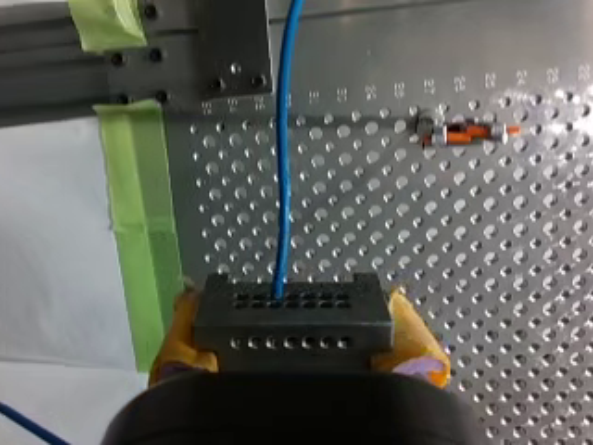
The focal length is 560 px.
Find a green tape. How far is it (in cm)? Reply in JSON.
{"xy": [130, 123], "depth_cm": 42.1}
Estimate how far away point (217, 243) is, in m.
0.433
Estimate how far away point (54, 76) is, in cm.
42.7
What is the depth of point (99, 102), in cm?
42.5
